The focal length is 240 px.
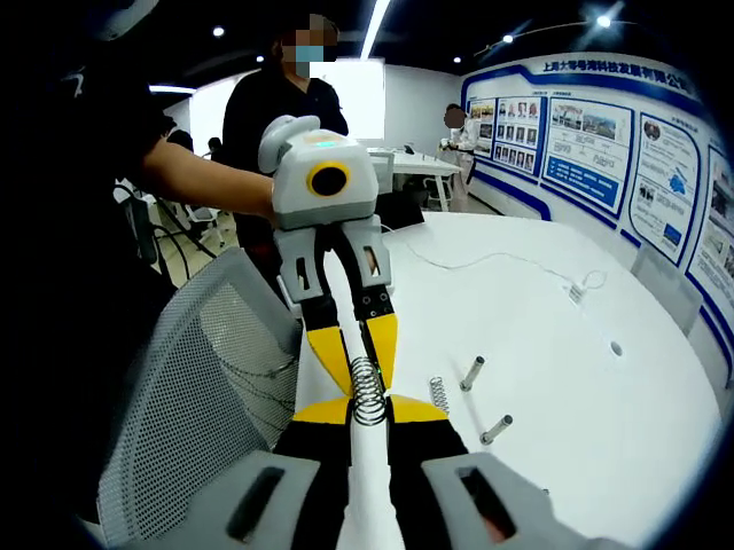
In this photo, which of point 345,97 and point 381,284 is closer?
point 381,284

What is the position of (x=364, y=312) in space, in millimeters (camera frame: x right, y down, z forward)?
(-5, 19, 161)

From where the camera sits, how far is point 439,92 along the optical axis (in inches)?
132.65

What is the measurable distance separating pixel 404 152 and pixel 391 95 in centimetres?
168.6

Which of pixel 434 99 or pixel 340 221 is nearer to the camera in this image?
pixel 340 221

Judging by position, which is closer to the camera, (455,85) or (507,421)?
(507,421)

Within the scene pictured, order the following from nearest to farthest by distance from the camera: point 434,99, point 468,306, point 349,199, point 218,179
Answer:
point 349,199, point 218,179, point 468,306, point 434,99

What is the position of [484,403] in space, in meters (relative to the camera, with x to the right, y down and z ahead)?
(0.143, 0.152, 0.254)

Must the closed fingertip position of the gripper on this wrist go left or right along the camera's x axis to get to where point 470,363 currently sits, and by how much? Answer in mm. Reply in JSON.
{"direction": "right", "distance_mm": 137}

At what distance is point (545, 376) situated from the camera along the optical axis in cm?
27.4

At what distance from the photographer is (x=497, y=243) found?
63.2cm

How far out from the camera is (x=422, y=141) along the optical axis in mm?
3942

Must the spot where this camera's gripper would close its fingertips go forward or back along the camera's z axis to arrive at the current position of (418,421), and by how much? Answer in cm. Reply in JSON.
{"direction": "back", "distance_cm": 4.5}

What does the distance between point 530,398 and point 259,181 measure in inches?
17.03

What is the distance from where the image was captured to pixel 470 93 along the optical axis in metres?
3.072

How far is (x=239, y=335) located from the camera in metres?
0.274

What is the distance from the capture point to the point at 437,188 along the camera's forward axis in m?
2.287

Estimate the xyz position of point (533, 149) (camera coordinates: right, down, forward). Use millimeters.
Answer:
(1982, -1638, 2113)

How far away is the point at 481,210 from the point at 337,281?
362.1cm

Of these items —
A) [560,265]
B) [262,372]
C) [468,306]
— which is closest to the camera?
[262,372]

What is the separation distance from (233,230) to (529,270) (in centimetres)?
311.4

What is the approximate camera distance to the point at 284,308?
358 mm

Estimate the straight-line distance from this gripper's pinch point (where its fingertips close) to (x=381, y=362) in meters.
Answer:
0.025

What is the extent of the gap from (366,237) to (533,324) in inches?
14.50

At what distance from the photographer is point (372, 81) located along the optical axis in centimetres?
323.9

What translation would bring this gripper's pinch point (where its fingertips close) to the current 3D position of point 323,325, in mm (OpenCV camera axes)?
(-35, -34, 29)

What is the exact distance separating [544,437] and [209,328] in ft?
1.405
